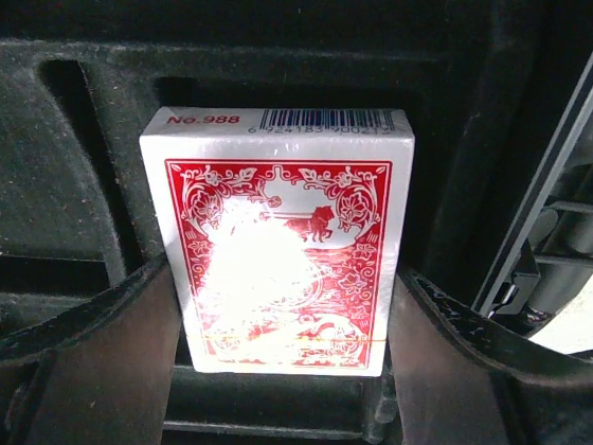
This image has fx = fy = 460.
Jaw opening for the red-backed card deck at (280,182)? 6.3 cm
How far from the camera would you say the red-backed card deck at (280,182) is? 11.2 cm
